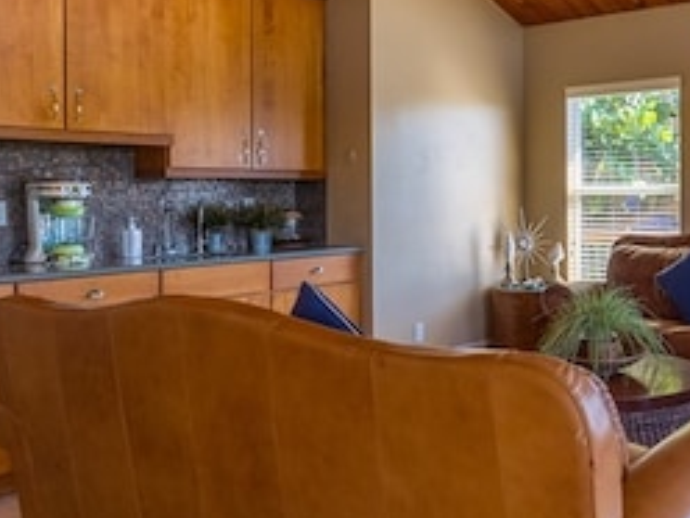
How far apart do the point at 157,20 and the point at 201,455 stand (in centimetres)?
293

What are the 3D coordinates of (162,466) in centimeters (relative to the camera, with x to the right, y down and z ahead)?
(-40, 48, 209)

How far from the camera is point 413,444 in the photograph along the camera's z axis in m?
1.47

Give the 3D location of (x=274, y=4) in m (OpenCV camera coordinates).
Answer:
(-0.39, -1.52, 4.92)

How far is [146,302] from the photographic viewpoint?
1.98 metres

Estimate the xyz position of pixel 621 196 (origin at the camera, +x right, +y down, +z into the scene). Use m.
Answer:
(1.99, -0.44, 5.50)

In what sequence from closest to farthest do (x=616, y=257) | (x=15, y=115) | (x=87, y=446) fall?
(x=87, y=446) < (x=15, y=115) < (x=616, y=257)

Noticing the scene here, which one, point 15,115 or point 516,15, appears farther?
point 516,15

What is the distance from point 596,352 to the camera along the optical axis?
2.89 metres

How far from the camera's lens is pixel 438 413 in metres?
1.42

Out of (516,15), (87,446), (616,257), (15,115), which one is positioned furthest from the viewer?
(516,15)

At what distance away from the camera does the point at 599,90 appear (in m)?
5.50

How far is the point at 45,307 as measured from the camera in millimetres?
2380

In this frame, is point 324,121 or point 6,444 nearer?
point 6,444

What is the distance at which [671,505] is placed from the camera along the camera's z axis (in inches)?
56.4

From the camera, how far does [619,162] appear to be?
5493 mm

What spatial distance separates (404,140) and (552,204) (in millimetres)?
1416

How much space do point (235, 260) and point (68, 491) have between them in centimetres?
201

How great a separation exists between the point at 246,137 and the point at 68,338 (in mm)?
2730

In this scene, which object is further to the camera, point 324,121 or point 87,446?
point 324,121

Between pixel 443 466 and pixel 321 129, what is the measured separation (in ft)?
13.0

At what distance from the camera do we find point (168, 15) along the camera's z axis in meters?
4.35

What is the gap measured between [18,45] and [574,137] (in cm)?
358
